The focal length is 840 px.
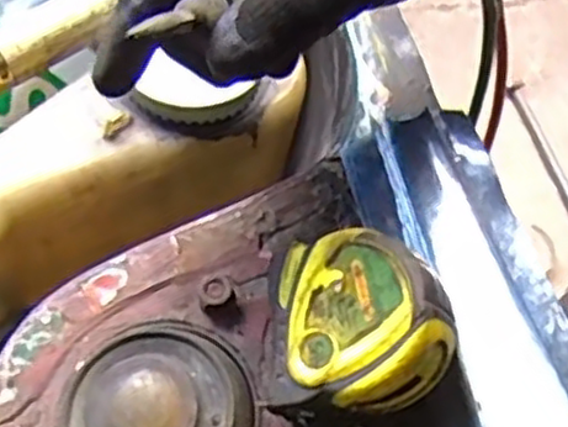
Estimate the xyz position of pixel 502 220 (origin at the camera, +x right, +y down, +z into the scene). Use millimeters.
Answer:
(94, 3, 357)

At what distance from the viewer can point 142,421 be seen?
12.06 inches

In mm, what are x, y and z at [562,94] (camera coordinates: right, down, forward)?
(641, -274, 1901)

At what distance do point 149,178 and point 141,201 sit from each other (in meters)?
0.01

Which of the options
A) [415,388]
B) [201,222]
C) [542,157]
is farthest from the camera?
[542,157]

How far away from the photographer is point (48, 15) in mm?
414

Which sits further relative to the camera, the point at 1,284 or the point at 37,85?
the point at 37,85

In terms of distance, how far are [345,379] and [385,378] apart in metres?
0.01

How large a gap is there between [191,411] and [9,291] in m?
0.13

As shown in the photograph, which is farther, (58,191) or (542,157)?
(542,157)

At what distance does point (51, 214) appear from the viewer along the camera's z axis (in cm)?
38.0

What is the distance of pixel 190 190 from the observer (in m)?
0.42

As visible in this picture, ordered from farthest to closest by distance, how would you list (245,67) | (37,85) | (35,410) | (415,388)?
(37,85) → (35,410) → (415,388) → (245,67)

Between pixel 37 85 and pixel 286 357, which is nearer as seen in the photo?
pixel 286 357

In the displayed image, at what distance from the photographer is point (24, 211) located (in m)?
0.37

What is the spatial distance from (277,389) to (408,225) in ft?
0.30

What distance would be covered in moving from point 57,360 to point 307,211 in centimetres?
12.2

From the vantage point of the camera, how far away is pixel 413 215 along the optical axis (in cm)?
35.0

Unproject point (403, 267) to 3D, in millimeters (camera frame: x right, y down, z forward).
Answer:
(42, 19, 295)

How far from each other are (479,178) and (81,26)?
0.689 feet

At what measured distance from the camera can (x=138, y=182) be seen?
39.6 centimetres

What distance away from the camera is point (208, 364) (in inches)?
12.60

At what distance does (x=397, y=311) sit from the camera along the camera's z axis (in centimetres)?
29.0
